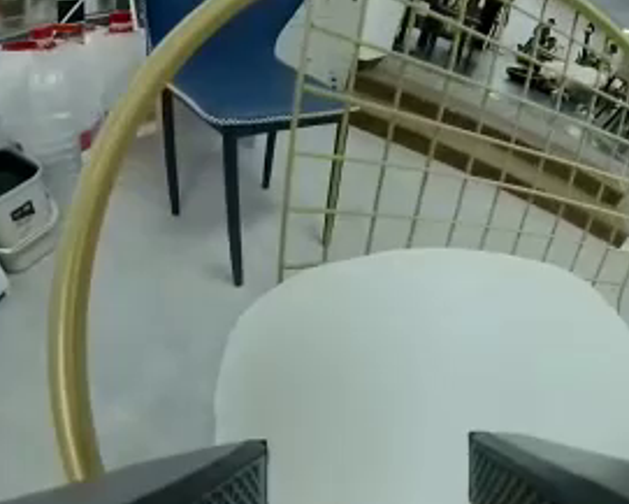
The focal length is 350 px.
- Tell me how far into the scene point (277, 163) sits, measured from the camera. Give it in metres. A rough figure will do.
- Point (277, 163) sits about 1.32m away.
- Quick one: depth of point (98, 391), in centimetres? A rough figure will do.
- It's about 60cm away.
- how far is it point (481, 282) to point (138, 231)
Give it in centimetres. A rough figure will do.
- They're about 91cm apart.
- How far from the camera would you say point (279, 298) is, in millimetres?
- Roughly 220mm from the viewpoint.
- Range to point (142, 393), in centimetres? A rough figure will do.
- The camera is 61cm from point (142, 393).
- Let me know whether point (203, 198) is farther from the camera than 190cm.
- no
